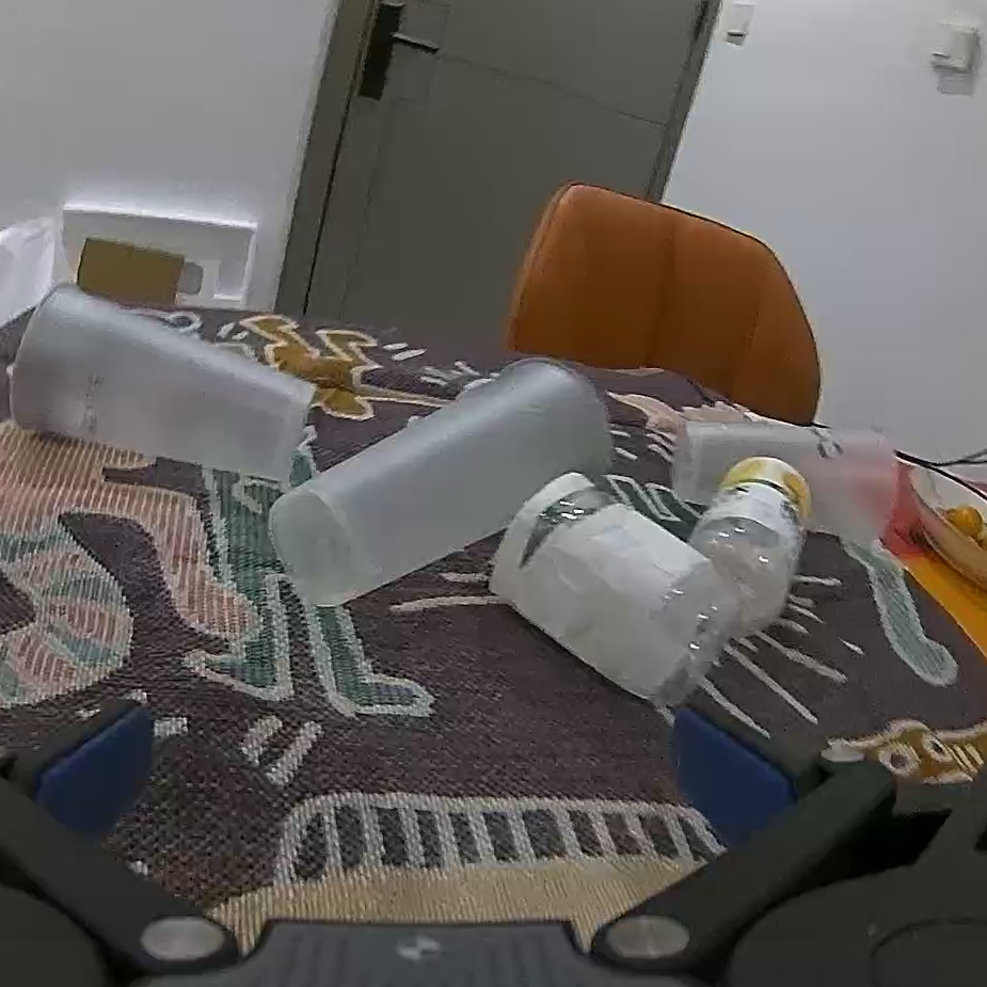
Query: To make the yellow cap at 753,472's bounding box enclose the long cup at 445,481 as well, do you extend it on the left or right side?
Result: left
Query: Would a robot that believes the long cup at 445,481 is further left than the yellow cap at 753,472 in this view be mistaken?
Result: no
